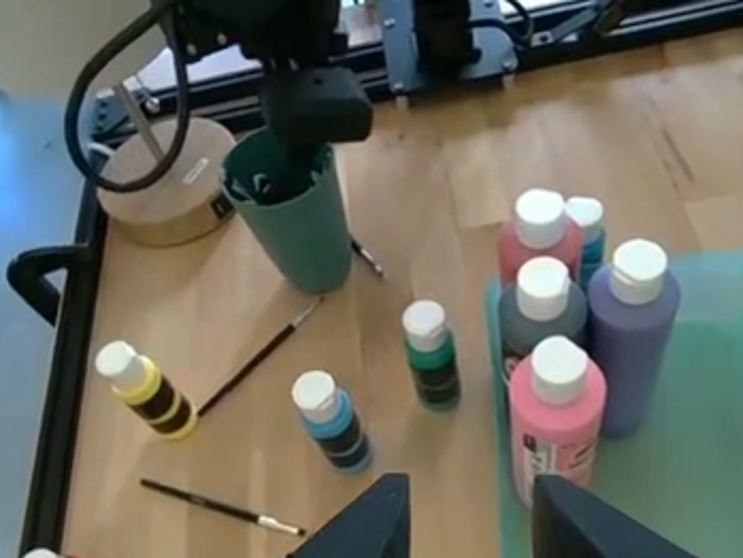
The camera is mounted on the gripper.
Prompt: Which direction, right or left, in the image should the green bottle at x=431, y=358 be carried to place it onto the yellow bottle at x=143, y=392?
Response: left

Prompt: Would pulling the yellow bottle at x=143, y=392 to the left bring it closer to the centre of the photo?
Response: no

